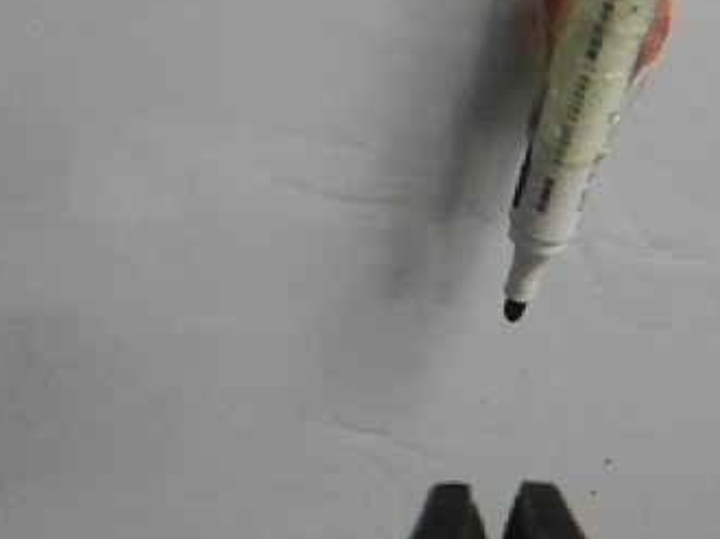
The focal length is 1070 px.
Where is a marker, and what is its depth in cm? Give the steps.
Position in the image: (607, 20)
Endpoints: (555, 27), (645, 56)
Span in the image = √((645 - 555)² + (56 - 27)²) = 95 px
True span ≈ 1.8 cm
Depth = focal length · true span / span in the image = 1070 · 1.8 / 95 = 20.3 cm
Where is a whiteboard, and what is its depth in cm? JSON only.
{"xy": [164, 86], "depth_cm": 20.7}
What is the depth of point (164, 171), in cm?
21.8
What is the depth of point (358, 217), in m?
0.237
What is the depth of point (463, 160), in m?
0.234
